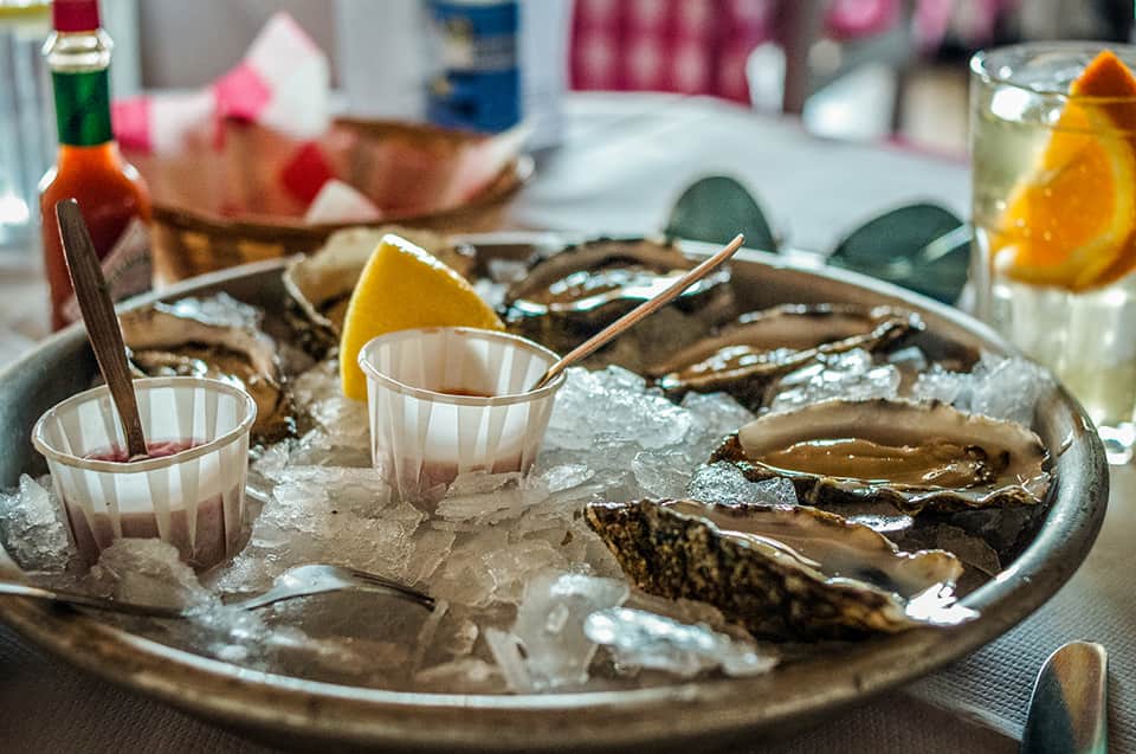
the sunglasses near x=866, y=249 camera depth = 72.6 cm
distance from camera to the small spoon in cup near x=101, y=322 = 53.1 cm
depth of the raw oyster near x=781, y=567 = 47.2 cm
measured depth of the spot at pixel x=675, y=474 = 54.6 cm
